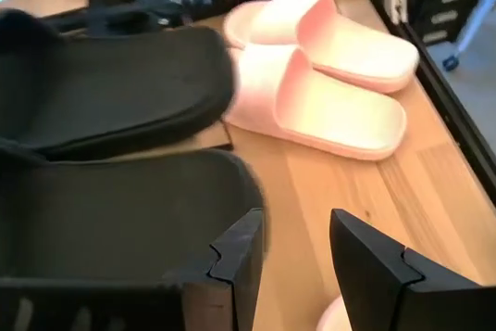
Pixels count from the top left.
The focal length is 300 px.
**Question:** Would tapping the black slide at (84, 97) from the left move it closer to the middle of the image?
1. yes
2. no
**Answer:** 1

**Question:** Which side of the image centre is crowded by the textured footbed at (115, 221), left or right?
1. left
2. right
**Answer:** 1

**Question:** If the arm must grab whichever item is horizontally nearer the right edge of the image, which does it take, the textured footbed or the pink slide at (359, 55)?
1. the pink slide
2. the textured footbed
**Answer:** 1

**Question:** Starting at the camera, which would the arm touch after the longer straight move, the pink slide at (359, 55) or the black slide at (84, 97)?
1. the black slide
2. the pink slide
**Answer:** 2

**Question:** With one ping from a sonar on the camera, would it pick up the echo off the black slide at (84, 97) after the one off the pink slide at (359, 55)?
1. yes
2. no
**Answer:** 2

**Question:** If you kept only the pixel columns with index above width / 2, would the black slide at (84, 97) still be visible?
1. no
2. yes
**Answer:** 1

